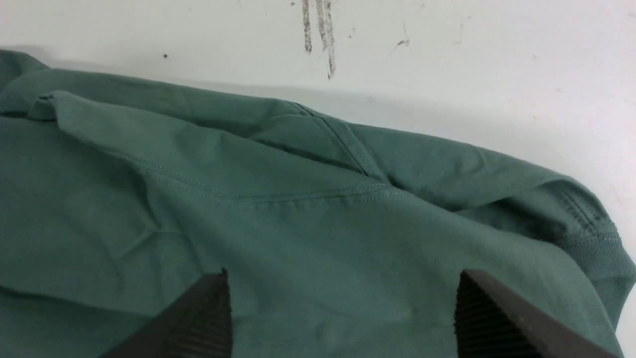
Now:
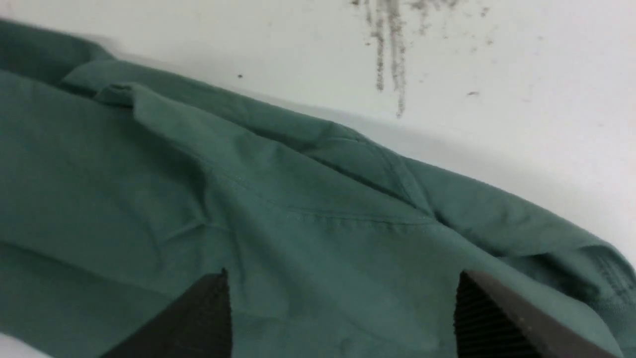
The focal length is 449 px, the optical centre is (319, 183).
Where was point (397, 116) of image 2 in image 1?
[329, 77]
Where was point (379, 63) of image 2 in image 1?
[306, 23]
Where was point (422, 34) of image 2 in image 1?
out of view
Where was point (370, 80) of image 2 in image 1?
[298, 42]
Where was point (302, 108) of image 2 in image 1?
[237, 85]
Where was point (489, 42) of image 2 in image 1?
out of view
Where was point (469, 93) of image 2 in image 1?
[399, 42]
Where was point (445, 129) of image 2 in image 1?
[381, 83]
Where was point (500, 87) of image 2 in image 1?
[429, 30]
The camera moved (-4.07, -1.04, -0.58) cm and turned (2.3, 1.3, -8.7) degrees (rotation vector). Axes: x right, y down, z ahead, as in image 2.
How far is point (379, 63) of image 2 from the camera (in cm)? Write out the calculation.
Same point in image 1: (306, 23)
Lens distortion: small
Without the rotation = (306, 23) rotated by (-2.3, -1.3, 8.7) degrees = (319, 42)
Shift in x = 319 - 379 = -60 px
Pixels from centre = 319 - 319 = 0 px
Depth = (focal length * move right - pixels from centre * move ahead) / shift = (449 * (-4.07) - 0 * (-0.58)) / (-60) = (-1827.43 - 0) / (-60) = -1827.43 / (-60) = 30.5 cm
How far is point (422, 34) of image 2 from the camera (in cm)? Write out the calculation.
Same point in image 1: out of view, so can't triangulate
Estimated depth ≈ 29.6 cm
